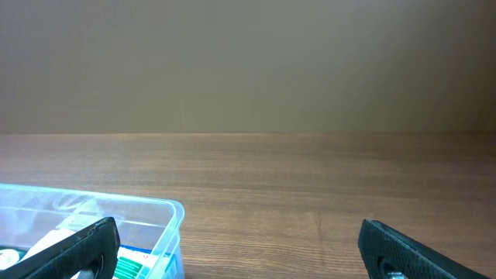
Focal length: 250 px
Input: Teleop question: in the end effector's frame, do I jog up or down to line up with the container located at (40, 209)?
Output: down
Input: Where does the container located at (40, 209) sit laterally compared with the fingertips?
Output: 25.7 cm left
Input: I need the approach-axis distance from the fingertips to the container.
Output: 17.2 cm
